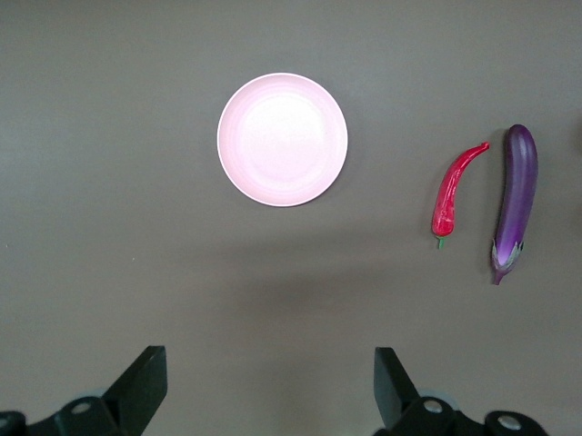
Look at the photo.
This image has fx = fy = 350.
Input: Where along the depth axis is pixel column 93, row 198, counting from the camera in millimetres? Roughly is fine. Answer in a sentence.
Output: In camera coordinates, pixel column 93, row 198 has a depth of 584 millimeters.
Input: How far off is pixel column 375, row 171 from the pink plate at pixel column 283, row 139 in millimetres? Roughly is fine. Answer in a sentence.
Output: The estimated distance from pixel column 375, row 171 to the pink plate at pixel column 283, row 139 is 153 millimeters.
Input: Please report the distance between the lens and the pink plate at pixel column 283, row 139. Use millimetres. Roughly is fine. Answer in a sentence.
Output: The camera sees the pink plate at pixel column 283, row 139 at a depth of 548 millimeters.
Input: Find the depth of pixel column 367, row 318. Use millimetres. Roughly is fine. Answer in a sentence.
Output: The distance from the camera to pixel column 367, row 318 is 597 millimeters.
